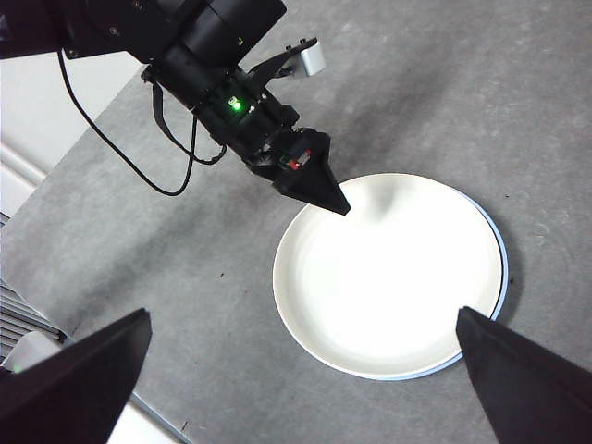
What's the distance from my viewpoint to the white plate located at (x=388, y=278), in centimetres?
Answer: It's roughly 39.6 cm from the lens.
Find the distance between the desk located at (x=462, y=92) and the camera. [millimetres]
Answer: Around 488 mm.
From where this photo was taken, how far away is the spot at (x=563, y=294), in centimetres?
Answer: Roughly 33.9 cm from the viewpoint.
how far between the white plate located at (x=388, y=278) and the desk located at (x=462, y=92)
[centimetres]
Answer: Estimated: 24.8 cm.
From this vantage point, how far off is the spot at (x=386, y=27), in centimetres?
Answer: It's about 60.9 cm away.
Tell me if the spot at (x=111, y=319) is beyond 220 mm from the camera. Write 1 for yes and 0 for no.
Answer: 1
